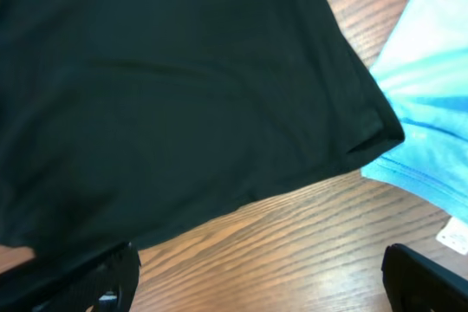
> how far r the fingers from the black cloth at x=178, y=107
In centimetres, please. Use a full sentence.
The black cloth at x=178, y=107 is located 25.8 centimetres from the end effector's fingertips.
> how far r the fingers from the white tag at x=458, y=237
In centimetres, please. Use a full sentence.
The white tag at x=458, y=237 is located 22.9 centimetres from the end effector's fingertips.
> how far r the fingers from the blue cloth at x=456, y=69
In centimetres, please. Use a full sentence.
The blue cloth at x=456, y=69 is located 22.5 centimetres from the end effector's fingertips.
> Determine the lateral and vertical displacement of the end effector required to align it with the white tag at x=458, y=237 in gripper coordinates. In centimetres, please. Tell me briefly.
Move 17.1 centimetres right and 9.4 centimetres down.
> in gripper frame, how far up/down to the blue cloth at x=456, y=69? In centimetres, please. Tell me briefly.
Shift 4.1 centimetres up.
